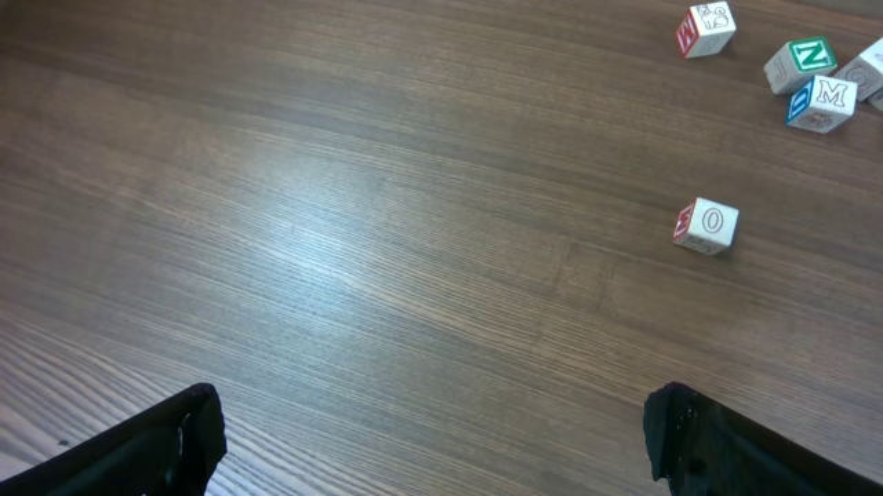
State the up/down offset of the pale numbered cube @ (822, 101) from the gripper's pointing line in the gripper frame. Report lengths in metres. 0.023 up
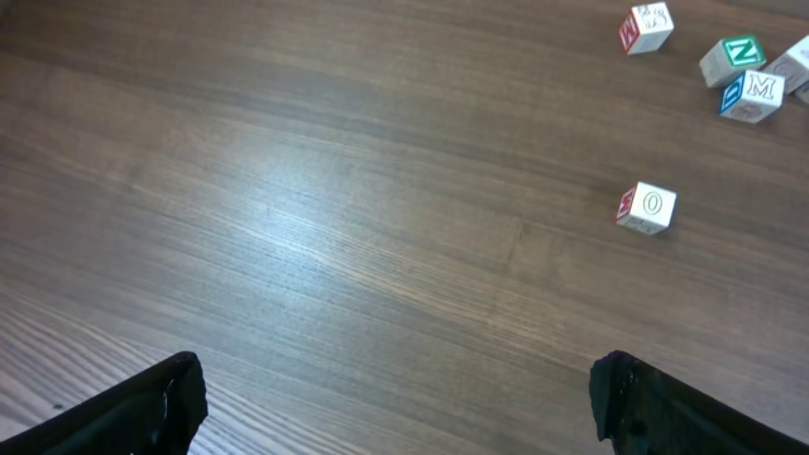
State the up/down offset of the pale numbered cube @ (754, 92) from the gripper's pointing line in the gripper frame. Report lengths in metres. 0.023 up
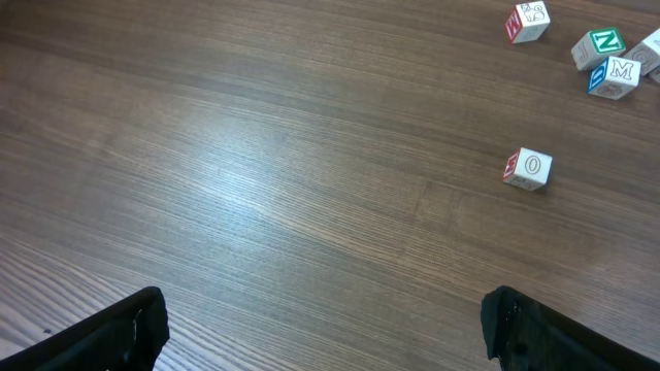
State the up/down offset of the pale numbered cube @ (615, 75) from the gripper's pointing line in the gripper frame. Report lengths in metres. 0.023 up
